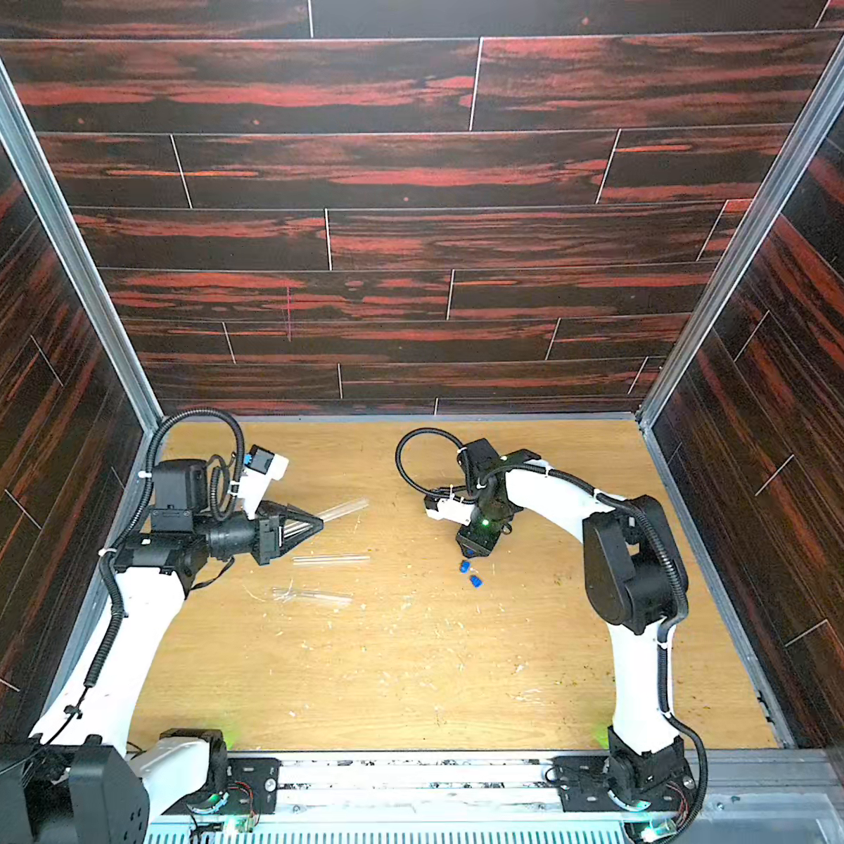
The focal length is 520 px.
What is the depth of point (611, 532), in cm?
55.9
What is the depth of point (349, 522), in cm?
104.2
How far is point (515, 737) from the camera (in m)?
0.797
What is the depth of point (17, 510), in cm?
80.7
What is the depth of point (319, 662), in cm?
86.2
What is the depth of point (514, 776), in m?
0.775
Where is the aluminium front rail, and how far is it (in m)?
(353, 797), 0.751 m
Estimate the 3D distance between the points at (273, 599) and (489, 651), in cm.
39.1
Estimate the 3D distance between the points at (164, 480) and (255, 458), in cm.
11.2
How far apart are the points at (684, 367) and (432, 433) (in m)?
0.627
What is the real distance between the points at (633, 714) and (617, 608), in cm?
17.2
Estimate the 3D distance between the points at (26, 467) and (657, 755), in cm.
99.0
